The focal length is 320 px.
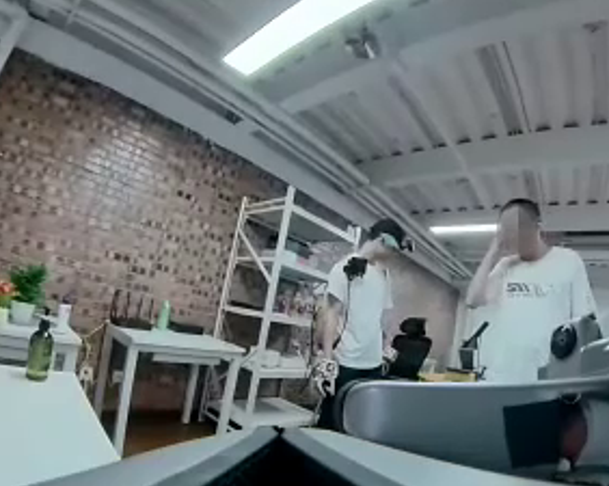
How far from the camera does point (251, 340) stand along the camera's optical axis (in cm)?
279.7

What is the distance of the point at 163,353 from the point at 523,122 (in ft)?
10.79

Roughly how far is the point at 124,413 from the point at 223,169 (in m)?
2.00

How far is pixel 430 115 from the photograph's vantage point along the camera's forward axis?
7.227 feet

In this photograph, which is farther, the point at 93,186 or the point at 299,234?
the point at 299,234

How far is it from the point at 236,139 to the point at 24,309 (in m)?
2.14

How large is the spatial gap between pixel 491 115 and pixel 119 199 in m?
3.02

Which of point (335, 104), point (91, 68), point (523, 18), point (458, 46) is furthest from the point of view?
point (335, 104)

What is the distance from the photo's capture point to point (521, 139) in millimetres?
2652

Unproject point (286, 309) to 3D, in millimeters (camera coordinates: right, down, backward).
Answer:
(-145, 543, -2598)

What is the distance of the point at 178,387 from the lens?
2269mm

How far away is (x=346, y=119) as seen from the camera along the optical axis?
3.01m

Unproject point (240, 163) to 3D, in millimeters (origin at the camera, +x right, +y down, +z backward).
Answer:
(-553, -713, -2825)

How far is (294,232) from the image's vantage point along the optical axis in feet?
9.69

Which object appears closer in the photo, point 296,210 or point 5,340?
point 5,340

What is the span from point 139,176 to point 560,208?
4705 mm

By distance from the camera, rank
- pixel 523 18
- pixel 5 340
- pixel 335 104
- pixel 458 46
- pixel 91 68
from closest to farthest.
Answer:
1. pixel 5 340
2. pixel 523 18
3. pixel 458 46
4. pixel 91 68
5. pixel 335 104

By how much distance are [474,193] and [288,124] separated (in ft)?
8.77

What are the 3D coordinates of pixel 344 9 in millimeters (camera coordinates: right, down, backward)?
(197, -1076, -1357)

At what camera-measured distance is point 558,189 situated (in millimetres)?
3387

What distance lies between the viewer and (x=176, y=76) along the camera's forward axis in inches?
88.73

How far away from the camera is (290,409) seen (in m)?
2.71

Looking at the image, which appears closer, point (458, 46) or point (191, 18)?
point (458, 46)
